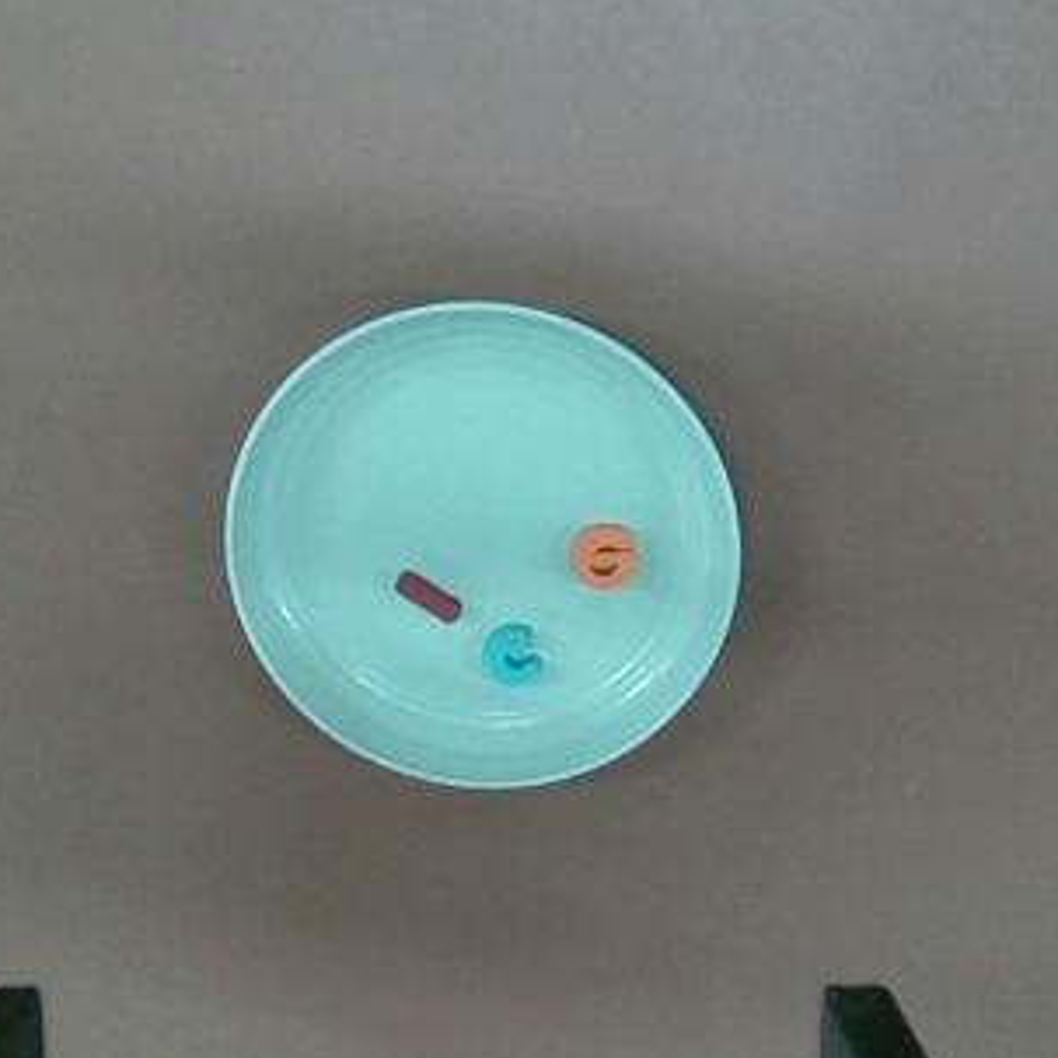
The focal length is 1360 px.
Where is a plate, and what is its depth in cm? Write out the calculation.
Location: (452, 441)
Opposite edges: (228, 544), (738, 544)
Size in pixels = 738 - 228 = 510 px
Actual size: about 19.6 cm
Distance = focal length * actual size / size in pixels = 1360 * 19.6 / 510 = 52.3 cm
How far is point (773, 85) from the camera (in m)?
0.481
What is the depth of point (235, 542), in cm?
52.3
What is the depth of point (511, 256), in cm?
50.8
